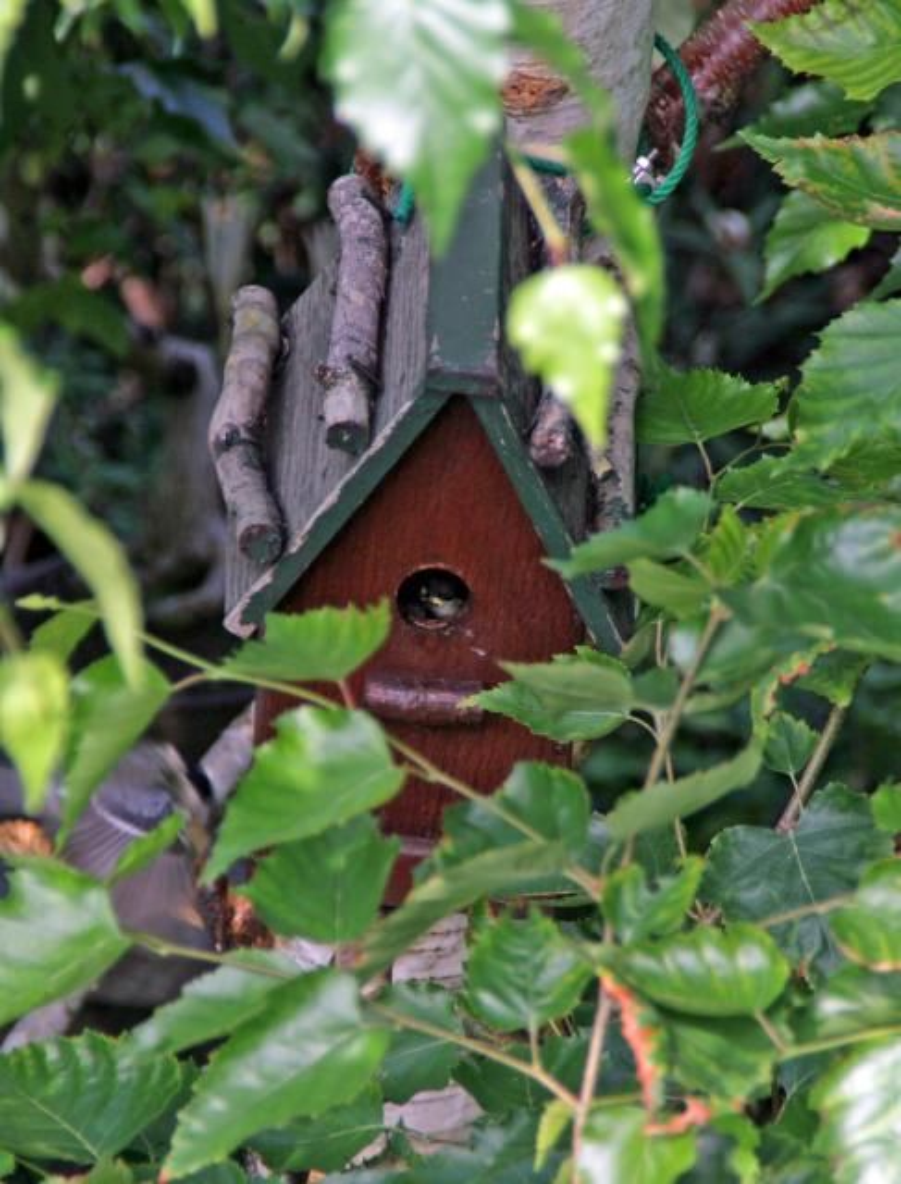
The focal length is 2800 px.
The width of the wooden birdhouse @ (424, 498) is 152 mm.
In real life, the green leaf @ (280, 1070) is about 77 mm long.
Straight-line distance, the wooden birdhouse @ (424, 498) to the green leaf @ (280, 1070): 372 mm.
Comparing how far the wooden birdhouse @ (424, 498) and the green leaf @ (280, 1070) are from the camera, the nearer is the green leaf.
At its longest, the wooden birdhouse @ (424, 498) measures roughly 286 mm.
